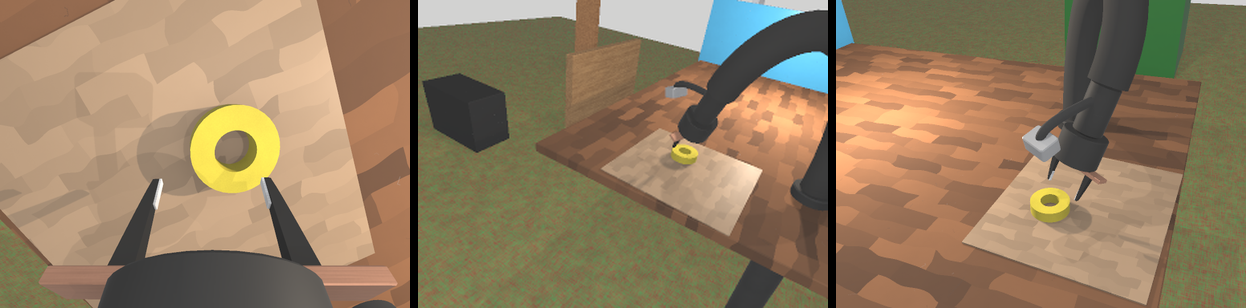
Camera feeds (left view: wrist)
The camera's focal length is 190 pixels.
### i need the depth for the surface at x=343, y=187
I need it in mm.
183 millimeters

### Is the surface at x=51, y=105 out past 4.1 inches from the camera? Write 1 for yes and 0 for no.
1

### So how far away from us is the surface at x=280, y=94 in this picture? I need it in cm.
15.3 centimeters

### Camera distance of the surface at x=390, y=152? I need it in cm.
18.0 centimeters

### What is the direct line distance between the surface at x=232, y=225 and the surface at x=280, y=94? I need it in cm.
12.3 centimeters

